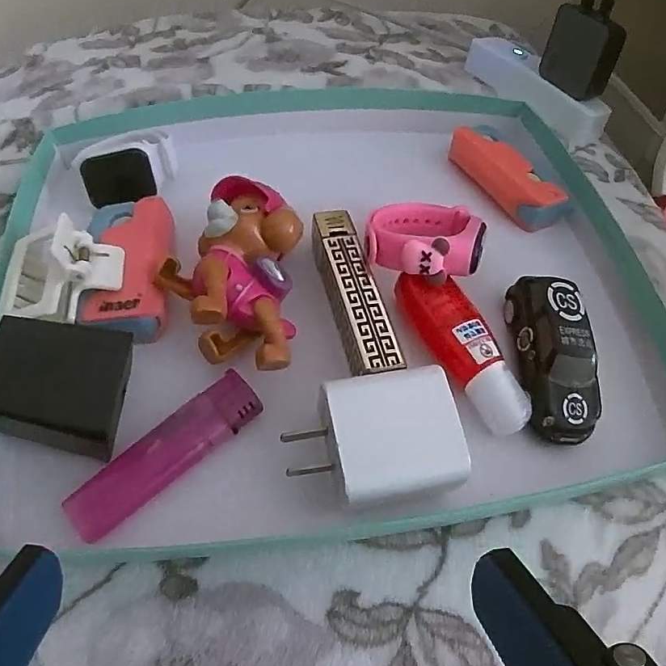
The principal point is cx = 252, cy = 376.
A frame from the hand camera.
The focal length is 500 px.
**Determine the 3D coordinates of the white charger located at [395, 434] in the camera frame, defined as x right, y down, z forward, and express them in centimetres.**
(4.1, 0.9, 14.9)

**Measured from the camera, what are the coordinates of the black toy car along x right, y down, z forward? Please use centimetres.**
(10.9, -3.2, 16.6)

